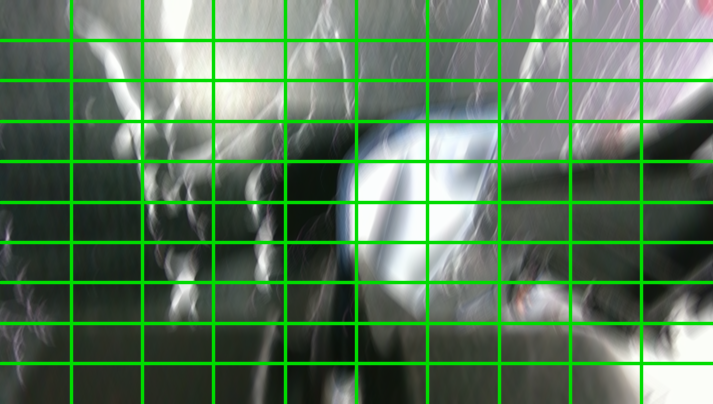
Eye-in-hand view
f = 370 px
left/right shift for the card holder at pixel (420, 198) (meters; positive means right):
+0.037
